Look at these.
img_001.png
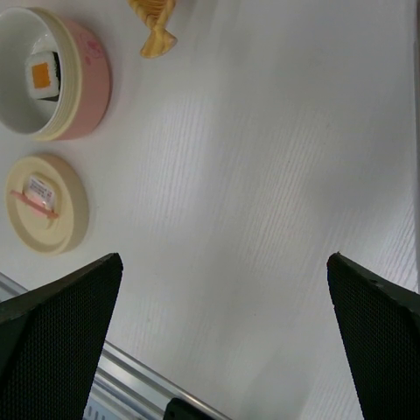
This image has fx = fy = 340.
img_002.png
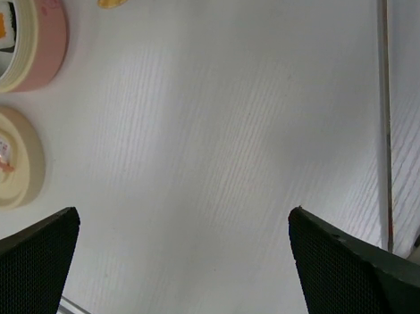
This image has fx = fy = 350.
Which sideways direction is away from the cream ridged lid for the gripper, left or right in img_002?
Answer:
Right.
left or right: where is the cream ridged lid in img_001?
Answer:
Left.
